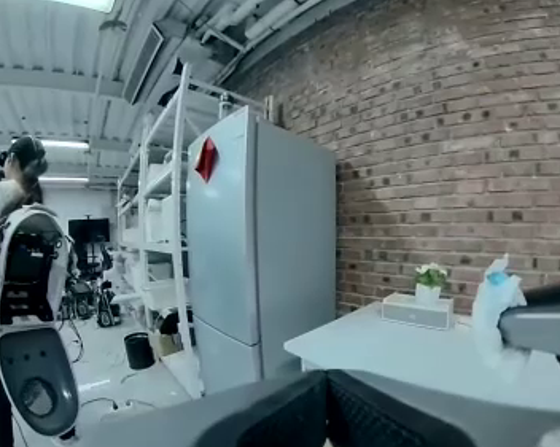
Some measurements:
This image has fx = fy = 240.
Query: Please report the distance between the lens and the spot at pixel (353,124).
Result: about 114.6 cm
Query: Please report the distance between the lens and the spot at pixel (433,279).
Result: about 69.7 cm
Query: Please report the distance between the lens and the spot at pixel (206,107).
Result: about 140.9 cm
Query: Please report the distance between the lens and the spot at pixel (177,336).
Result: about 168.5 cm
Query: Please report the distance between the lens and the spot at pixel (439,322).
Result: about 63.2 cm
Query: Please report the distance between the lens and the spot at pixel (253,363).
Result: about 78.1 cm
